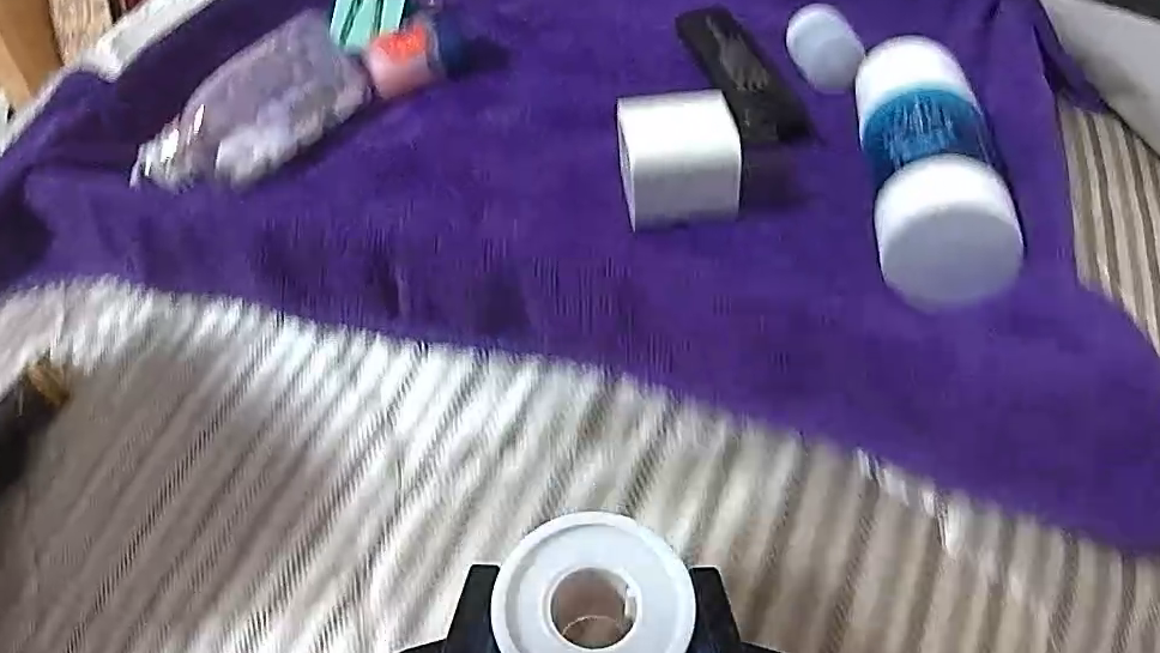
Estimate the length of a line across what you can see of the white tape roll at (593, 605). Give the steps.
True size ≈ 2.8 cm
Edge pixels: (491, 623), (694, 623)
Size in the image = 694 − 491 = 203 px
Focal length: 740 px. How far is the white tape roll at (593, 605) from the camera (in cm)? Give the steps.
Distance = focal length × true size ÷ size in the image = 740 × 2.8 ÷ 203 = 10.2 cm
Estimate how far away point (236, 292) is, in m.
0.190
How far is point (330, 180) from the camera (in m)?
0.221
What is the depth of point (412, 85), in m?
0.239
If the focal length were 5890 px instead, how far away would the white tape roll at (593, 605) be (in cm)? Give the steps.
Distance = focal length × true size ÷ size in the image = 5890 × 2.8 ÷ 203 = 81.2 cm
